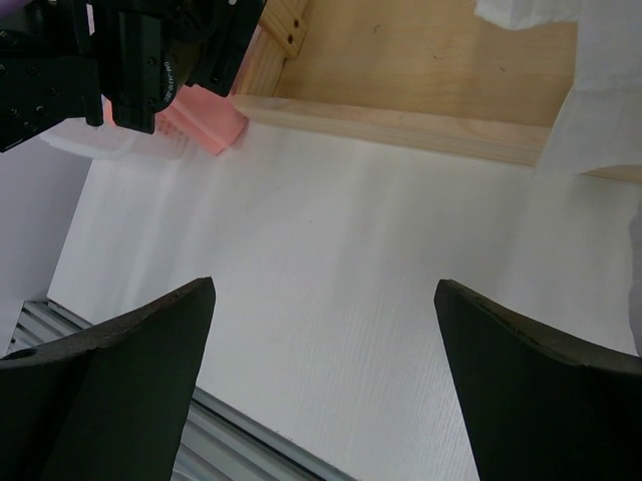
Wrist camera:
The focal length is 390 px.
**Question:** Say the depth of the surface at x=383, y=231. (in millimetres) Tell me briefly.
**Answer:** The estimated depth of the surface at x=383, y=231 from the camera is 360 millimetres.

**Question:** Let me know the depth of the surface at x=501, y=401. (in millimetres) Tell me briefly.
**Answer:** From the viewpoint of this photo, the surface at x=501, y=401 is 99 millimetres away.

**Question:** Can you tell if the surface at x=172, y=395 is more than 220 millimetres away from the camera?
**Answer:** no

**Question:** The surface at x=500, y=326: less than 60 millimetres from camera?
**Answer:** no

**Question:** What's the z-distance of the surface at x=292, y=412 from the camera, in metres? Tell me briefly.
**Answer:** The camera sees the surface at x=292, y=412 at a depth of 0.359 metres.

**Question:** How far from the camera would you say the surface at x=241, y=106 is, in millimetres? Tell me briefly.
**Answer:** Seen from the camera, the surface at x=241, y=106 lies at a depth of 434 millimetres.

